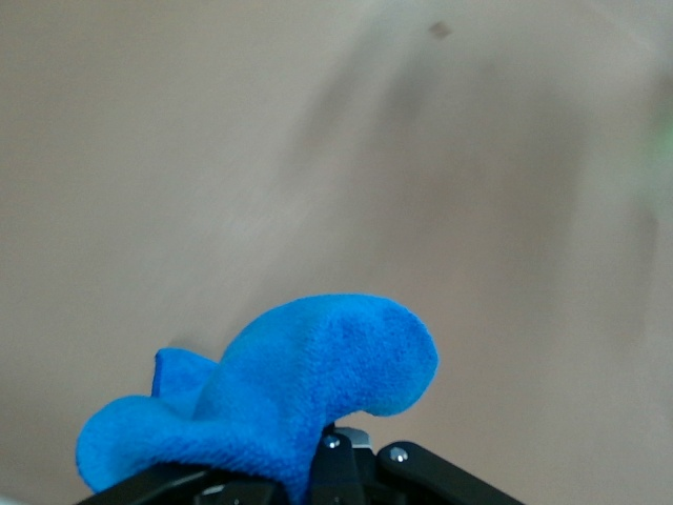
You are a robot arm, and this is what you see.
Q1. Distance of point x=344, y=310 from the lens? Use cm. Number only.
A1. 12.1

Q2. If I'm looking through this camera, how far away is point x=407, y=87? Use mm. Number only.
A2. 509

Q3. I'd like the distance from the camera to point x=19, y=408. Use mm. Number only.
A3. 295

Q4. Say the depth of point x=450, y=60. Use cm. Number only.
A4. 54.8

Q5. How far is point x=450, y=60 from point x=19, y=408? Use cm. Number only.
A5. 59.4

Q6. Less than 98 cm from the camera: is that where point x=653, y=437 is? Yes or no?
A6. yes

